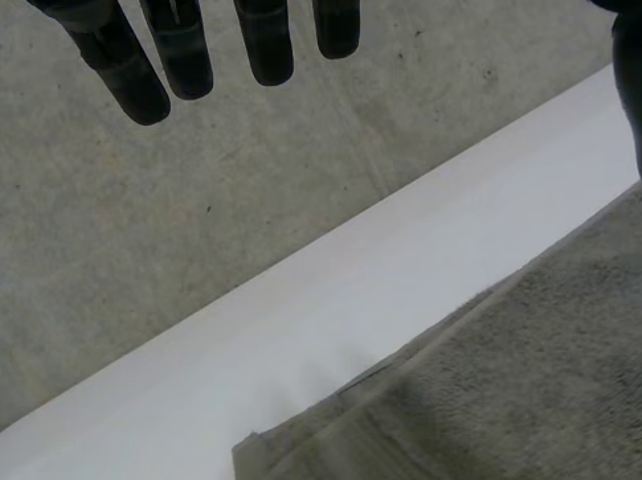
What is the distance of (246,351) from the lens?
42.5 cm

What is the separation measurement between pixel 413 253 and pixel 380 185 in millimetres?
260

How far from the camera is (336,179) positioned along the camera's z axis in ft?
2.193

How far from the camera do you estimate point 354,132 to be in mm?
668

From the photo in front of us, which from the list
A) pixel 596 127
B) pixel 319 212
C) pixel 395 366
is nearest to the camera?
pixel 395 366

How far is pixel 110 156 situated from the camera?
59.1 centimetres

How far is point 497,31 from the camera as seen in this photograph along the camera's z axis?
2.320 feet

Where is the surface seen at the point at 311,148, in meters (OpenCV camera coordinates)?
(-0.011, -0.114, 0.654)

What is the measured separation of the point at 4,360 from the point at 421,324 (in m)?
0.499

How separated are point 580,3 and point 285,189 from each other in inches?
20.33

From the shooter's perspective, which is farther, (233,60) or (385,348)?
(233,60)

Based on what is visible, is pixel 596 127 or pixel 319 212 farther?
pixel 319 212

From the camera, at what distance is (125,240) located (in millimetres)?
607

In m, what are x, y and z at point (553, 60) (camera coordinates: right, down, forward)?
(0.338, -0.262, 0.738)

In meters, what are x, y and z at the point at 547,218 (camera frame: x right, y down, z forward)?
(0.166, -0.016, 0.373)

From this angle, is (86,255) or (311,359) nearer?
(311,359)

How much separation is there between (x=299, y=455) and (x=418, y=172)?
1.655ft

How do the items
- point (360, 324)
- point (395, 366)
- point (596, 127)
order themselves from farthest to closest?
point (596, 127)
point (360, 324)
point (395, 366)

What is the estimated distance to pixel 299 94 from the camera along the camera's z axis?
641mm

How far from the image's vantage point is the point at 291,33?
63.0 cm

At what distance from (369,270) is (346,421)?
0.685ft

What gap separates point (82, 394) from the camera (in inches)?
22.08

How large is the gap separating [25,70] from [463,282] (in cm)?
49.8
